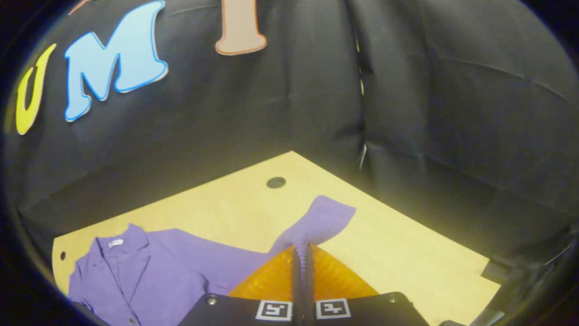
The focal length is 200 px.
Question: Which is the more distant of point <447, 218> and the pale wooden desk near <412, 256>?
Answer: Point <447, 218>

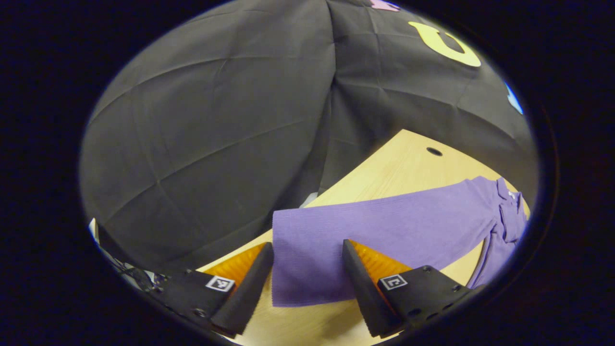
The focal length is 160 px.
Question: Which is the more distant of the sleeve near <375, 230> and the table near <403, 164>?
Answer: The table

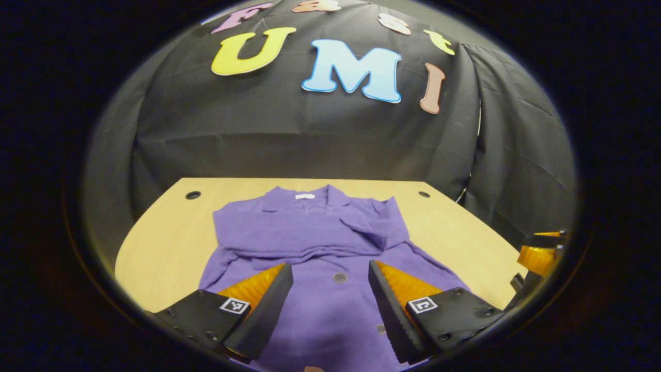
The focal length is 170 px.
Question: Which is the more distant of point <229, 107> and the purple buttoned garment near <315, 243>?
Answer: Point <229, 107>

